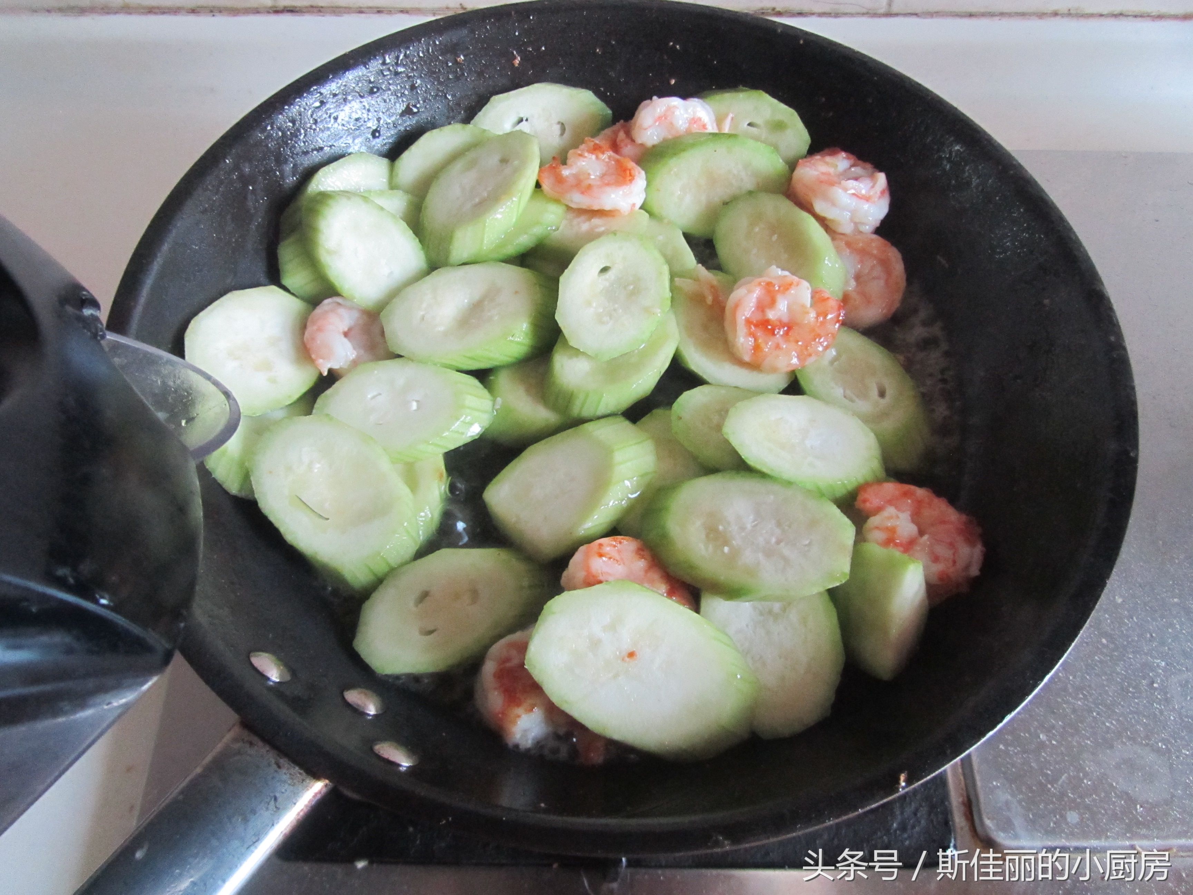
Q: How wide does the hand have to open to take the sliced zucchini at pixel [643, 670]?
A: I'd say 4.0 centimetres.
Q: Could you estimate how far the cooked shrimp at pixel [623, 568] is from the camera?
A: Depth: 32.8 centimetres.
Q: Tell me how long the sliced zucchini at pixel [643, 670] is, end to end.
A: Best guess, 6.2 centimetres.
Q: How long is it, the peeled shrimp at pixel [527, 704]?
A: I'd guess 4.2 centimetres.
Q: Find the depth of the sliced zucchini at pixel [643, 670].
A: Its depth is about 30.8 centimetres.
